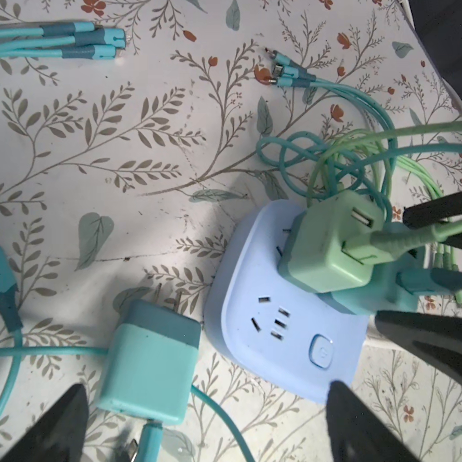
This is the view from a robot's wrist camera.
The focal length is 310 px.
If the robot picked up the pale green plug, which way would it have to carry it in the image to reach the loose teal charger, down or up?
Down.
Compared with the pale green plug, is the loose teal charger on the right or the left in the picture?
Left.
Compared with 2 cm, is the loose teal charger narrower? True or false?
False.
